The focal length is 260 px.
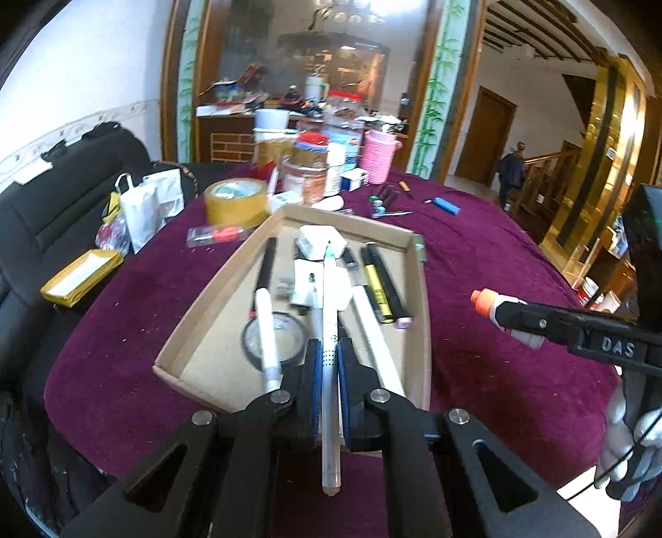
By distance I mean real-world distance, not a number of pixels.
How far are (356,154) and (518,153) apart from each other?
331.2 centimetres

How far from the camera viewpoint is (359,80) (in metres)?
1.11

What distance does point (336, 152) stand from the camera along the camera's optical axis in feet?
1.55

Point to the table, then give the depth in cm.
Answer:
[496, 265], 43.3 cm

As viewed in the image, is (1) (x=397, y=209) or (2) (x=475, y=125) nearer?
(1) (x=397, y=209)

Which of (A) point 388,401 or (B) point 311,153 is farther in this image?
(B) point 311,153

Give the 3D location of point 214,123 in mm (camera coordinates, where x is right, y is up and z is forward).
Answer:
(-660, 887, 1145)

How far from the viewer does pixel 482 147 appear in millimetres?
3927

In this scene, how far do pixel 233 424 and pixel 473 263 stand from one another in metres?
0.46

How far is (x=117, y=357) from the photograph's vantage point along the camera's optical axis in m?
0.18

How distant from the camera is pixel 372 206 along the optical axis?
52.0 centimetres

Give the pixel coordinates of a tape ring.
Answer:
(289, 331)

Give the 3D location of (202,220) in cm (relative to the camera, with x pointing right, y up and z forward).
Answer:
(-21.4, 9.8, 38.4)

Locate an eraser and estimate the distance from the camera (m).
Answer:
(318, 242), 0.315 m

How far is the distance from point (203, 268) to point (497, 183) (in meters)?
5.64

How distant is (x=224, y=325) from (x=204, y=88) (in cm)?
153.8

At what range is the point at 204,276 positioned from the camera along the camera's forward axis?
11.36 inches

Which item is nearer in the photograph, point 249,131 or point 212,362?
point 212,362

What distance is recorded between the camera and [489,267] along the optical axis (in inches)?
16.47

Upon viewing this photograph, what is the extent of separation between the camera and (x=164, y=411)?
0.517 ft
